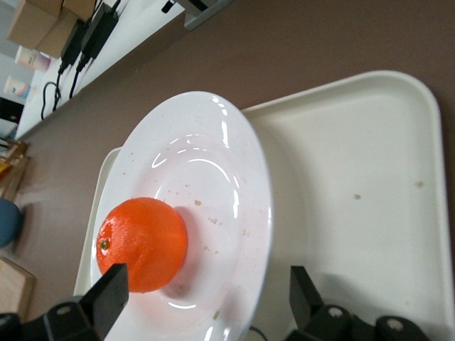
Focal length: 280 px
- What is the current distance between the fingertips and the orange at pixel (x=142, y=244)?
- About 0.061 meters.
